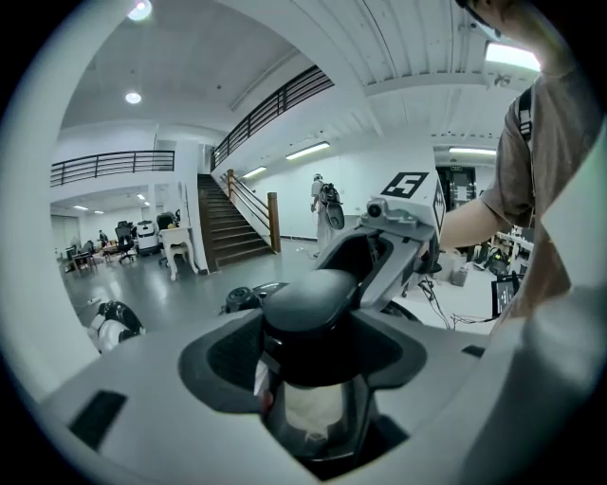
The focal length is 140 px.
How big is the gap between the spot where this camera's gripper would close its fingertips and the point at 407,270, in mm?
90

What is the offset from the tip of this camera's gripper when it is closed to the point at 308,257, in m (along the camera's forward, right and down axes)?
(2.583, 0.081, 0.258)

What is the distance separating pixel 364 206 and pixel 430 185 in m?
3.112

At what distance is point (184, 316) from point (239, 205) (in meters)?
3.556

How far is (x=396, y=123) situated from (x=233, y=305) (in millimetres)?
3627

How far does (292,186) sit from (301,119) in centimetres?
196.3

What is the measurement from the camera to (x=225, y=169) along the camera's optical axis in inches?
162.99

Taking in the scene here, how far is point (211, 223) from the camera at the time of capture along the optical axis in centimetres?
290.1

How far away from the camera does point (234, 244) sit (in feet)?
8.751

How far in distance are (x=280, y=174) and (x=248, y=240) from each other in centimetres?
248.5

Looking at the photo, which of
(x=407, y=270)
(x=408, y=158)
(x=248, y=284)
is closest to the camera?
(x=407, y=270)

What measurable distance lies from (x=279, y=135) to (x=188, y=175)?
2112 millimetres

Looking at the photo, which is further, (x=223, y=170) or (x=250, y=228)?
(x=223, y=170)

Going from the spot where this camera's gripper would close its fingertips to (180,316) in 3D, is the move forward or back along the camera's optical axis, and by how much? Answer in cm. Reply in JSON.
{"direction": "forward", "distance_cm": 92.7}

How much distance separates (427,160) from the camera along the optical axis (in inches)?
77.81

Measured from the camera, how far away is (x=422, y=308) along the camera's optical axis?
4.274 feet

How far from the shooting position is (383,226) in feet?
0.527

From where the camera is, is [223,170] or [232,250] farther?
[223,170]

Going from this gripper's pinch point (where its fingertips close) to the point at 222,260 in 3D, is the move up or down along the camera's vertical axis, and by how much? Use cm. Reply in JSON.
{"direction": "down", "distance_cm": 27.8}

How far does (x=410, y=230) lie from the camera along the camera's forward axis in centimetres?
13.4

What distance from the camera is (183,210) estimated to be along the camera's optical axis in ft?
6.181

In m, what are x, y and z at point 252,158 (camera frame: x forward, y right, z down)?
(3.777, -1.533, -2.470)

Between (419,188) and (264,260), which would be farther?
(264,260)

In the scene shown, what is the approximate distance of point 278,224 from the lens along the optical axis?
2.978 metres

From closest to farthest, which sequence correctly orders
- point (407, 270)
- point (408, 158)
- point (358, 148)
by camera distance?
point (407, 270) < point (408, 158) < point (358, 148)

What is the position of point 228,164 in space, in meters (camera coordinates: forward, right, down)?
(3.928, -2.436, -2.466)

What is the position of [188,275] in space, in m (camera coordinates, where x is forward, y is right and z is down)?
(1.912, -1.886, 0.561)
